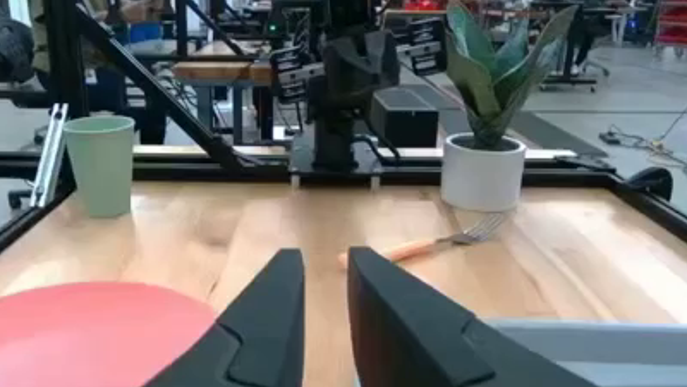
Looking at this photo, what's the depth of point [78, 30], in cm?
Approximately 72.2 centimeters
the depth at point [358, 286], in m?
Approximately 0.097 meters
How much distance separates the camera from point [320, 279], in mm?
Approximately 524 millimeters
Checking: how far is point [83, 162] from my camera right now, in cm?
Approximately 61.9 centimeters
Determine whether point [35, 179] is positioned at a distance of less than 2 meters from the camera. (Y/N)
Y
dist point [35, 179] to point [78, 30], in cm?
Approximately 21.4 centimeters
